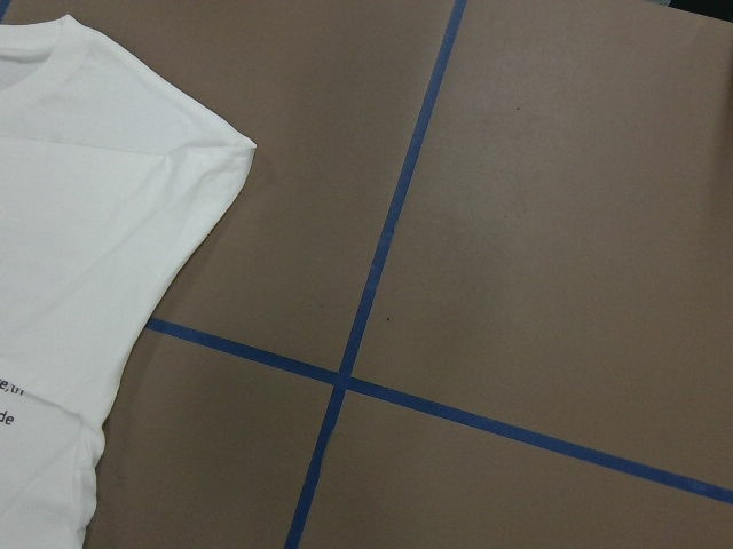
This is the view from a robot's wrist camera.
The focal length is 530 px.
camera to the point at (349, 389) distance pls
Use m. around 0.413 m
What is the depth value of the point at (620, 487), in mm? around 397 mm
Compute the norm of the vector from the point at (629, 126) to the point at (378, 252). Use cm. around 24.3 cm
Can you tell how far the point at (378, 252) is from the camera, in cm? around 43.5 cm
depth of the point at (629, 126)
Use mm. around 455 mm
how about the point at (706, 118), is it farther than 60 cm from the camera no
